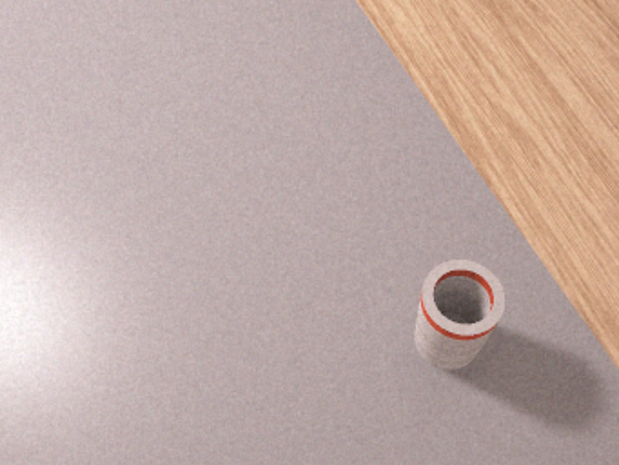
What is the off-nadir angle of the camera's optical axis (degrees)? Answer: roughly 31 degrees
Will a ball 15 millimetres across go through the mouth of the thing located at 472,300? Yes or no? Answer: yes
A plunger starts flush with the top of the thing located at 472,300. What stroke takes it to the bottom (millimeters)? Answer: roughly 36 millimetres
